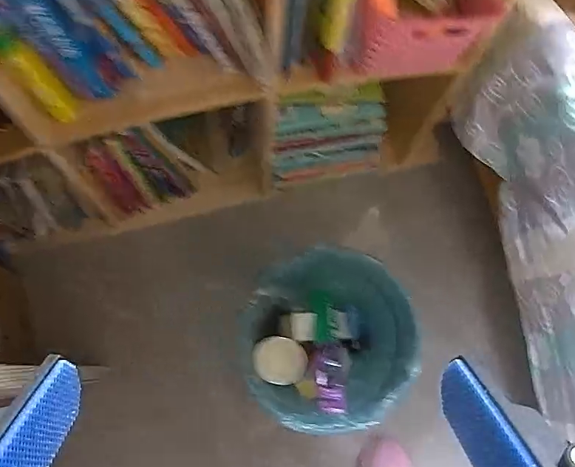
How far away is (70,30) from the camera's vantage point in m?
0.408

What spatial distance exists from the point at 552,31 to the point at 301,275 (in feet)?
1.693

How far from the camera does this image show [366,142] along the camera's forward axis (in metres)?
0.803

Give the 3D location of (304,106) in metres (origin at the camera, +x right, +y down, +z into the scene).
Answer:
(0.028, -0.204, 0.709)

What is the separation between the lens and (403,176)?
95.6cm

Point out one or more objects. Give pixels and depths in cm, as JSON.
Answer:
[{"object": "bin", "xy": [329, 341], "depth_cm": 71.2}]

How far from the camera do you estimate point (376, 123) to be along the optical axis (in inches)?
29.39

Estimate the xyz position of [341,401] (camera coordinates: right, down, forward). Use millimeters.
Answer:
(81, 242, 623)

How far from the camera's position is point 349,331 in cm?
74.2

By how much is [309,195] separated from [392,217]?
0.179 meters

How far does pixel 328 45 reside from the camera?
0.491m

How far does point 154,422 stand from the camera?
76.6 cm

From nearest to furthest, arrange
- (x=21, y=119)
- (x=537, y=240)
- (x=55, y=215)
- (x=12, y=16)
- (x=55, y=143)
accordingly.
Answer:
(x=12, y=16), (x=21, y=119), (x=55, y=143), (x=537, y=240), (x=55, y=215)

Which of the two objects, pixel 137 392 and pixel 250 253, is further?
pixel 250 253

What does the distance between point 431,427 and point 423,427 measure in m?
0.019

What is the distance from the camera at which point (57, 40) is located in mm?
405

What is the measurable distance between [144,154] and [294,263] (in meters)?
0.303

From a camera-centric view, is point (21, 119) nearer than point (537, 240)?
Yes
